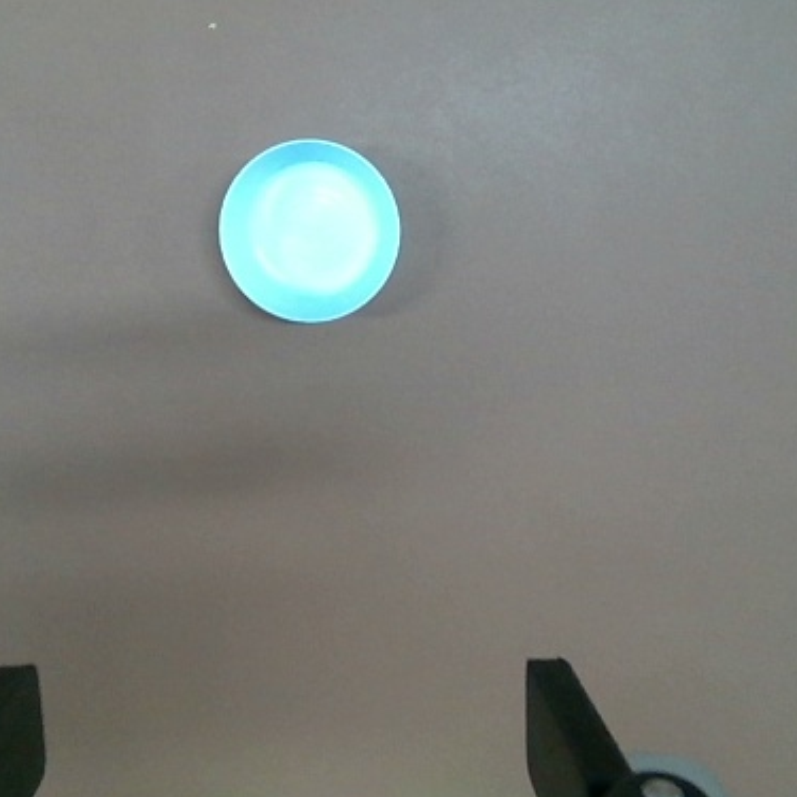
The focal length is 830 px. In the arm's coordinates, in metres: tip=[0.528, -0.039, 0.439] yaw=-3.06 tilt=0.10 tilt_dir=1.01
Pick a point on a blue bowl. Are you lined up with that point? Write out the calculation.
Blue bowl: pixel (311, 232)
Where the gripper would land: (356, 335)
Gap right in the image ≈ -0.032 m
Gap up in the image ≈ 0.074 m
Image right, in the arm's axes = (cos(yaw), sin(yaw)) = (cos(-3.06), sin(-3.06)) = (-0.997, -0.082)
Image up, in the arm's axes = (-sin(yaw), cos(yaw)) = (0.082, -0.997)
Move = gap right * image right + gap up * image up = -0.032 * (-0.997, -0.082) + 0.074 * (0.082, -0.997) = (0.038, -0.071) m
Goal = tip + move = (0.528, -0.039) + (0.038, -0.071) = (0.566, -0.110) m
Length of the move = sqrt(0.038^2 + (-0.071)^2) = 0.081 m
Lined up (within 0.02 m)? 0.081 >= 0.02, so no
